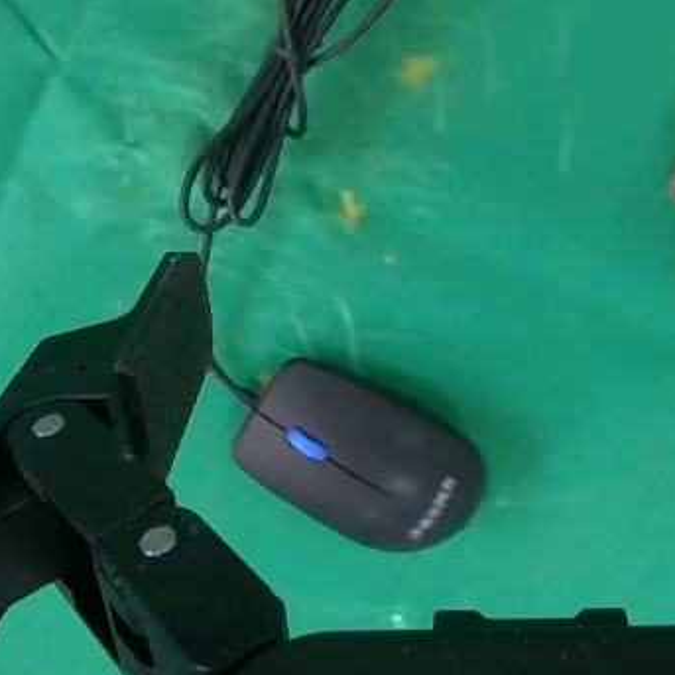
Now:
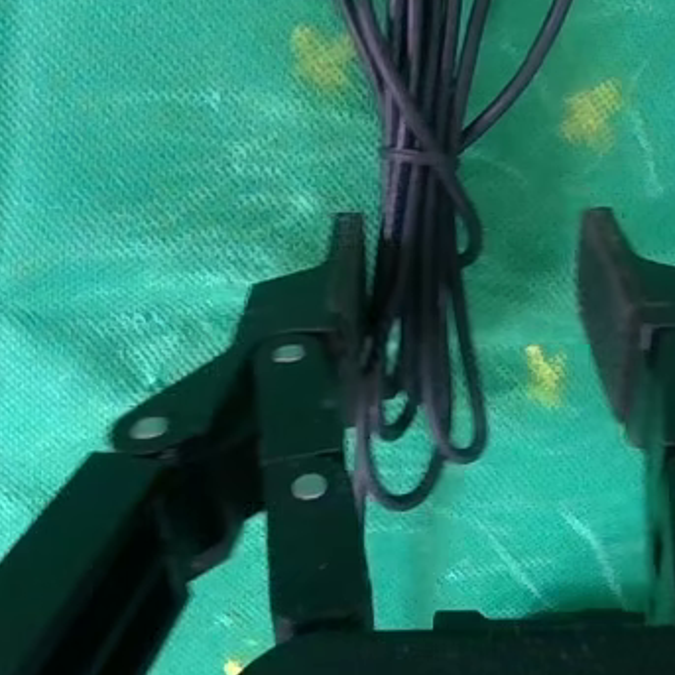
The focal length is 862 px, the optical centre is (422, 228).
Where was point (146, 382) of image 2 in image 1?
[128, 139]
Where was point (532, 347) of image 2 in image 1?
[345, 191]
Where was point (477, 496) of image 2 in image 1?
[289, 272]
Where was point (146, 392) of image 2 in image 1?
[124, 145]
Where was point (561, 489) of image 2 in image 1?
[340, 283]
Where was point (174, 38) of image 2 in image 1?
out of view
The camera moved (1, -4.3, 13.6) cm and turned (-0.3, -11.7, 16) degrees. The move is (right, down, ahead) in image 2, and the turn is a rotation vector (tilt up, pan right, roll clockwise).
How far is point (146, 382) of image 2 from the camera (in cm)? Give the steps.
Same point in image 1: (128, 139)
Lens distortion: small
With the camera's turn undone = (128, 139) rotated by (0.3, 11.7, -16) degrees = (299, 196)
Disparity in y = 196 − 382 = -186 px
Pixels from centre = 196 − 228 = -32 px
Depth = (focal length × move down − pixels from centre × move ahead) ÷ disparity = (862 × (-4.3) − (-32) × 13.6) ÷ (-186) = (-3706.6 − (-435.2)) ÷ (-186) = -3271.4 ÷ (-186) = 17.6 cm
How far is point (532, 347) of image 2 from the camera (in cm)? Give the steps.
Same point in image 1: (345, 191)
Lens distortion: small
With the camera's turn undone = (345, 191) rotated by (0.3, 11.7, -16) degrees = (511, 185)
Disparity in y = 185 − 347 = -162 px
Pixels from centre = 185 − 228 = -43 px
Depth = (focal length × move down − pixels from centre × move ahead) ÷ disparity = (862 × (-4.3) − (-43) × 13.6) ÷ (-162) = (-3706.6 − (-584.8)) ÷ (-162) = -3121.8 ÷ (-162) = 19.3 cm
